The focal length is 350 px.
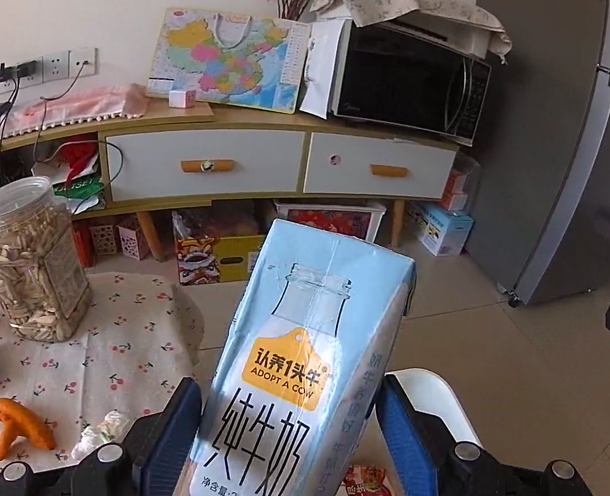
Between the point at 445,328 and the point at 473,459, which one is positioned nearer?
the point at 473,459

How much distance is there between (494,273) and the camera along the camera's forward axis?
42.56 inches

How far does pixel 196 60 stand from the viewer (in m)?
0.83

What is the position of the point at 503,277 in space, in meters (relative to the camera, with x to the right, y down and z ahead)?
(0.670, 0.077, 1.041)

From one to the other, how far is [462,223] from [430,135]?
35.5cm

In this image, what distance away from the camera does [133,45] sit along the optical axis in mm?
793

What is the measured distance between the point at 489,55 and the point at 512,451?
104.3 cm

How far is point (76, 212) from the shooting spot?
2.203 ft

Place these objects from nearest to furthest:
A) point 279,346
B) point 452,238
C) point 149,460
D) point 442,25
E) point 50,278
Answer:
point 149,460
point 279,346
point 50,278
point 442,25
point 452,238

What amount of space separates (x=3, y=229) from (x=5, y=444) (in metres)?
0.18

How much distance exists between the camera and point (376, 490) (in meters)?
0.44

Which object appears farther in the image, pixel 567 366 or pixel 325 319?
pixel 567 366

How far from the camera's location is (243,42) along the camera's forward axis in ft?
2.77

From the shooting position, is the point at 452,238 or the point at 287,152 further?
the point at 452,238

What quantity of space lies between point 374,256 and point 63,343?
0.33 meters

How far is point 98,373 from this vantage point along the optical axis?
265mm

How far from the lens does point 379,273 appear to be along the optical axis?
0.340 ft

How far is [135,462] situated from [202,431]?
36 mm

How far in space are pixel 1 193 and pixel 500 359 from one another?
3.449 feet

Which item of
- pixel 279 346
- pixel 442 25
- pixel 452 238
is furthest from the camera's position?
pixel 452 238

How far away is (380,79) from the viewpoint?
29.85 inches

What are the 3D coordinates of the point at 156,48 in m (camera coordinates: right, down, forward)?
(-0.400, -0.575, 0.802)

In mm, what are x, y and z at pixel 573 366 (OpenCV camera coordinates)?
(847, 328, 802)
